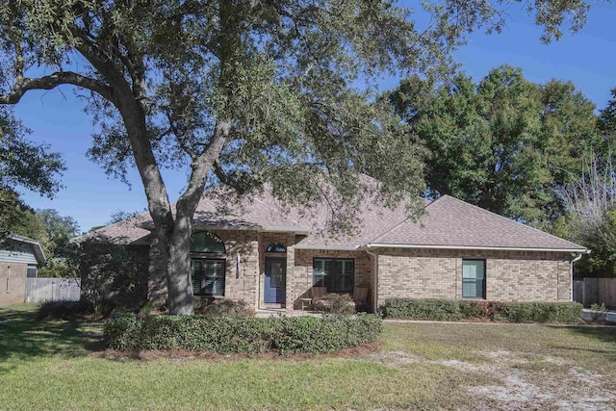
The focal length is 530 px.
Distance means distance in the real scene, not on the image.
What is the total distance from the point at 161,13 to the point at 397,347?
30.2 ft

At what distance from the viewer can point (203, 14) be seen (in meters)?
10.6

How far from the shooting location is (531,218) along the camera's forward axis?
1320 inches

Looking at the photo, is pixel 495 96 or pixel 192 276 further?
pixel 495 96

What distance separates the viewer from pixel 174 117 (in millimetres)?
13578

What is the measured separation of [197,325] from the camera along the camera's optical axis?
38.6ft

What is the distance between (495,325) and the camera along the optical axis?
18.6 meters

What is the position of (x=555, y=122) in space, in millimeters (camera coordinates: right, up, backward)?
(16564, 5532, -35344)

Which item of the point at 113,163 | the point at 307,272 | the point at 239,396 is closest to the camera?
the point at 239,396

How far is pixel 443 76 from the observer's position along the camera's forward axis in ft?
41.0

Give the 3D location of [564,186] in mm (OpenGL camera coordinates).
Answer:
(17492, 1313, -36062)

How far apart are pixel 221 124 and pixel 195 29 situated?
8.03ft

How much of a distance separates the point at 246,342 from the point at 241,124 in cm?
490

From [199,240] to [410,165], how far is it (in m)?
11.4

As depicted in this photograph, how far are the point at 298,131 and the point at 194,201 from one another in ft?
13.3

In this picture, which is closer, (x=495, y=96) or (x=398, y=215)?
(x=398, y=215)

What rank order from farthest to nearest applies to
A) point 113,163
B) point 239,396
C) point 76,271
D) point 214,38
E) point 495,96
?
point 495,96, point 76,271, point 113,163, point 214,38, point 239,396

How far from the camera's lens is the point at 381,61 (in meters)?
12.9

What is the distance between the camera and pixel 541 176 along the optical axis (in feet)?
107

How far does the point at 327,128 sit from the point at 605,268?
23.2 m

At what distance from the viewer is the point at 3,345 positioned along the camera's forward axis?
42.6ft

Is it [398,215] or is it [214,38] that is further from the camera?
[398,215]

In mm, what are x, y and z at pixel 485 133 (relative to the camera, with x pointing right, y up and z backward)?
(10997, 4470, -32750)
